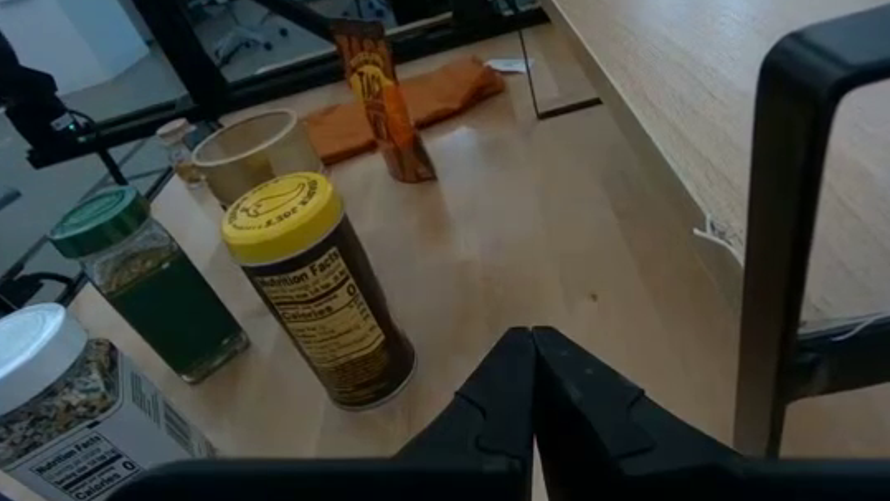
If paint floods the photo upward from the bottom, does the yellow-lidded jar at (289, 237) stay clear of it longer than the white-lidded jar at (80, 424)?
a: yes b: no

a

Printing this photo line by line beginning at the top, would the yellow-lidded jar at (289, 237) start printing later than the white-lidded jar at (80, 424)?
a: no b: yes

a

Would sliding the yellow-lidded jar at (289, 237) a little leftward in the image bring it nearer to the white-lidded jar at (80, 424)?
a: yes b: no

a

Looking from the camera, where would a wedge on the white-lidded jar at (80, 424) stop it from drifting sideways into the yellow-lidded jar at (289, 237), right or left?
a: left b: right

b

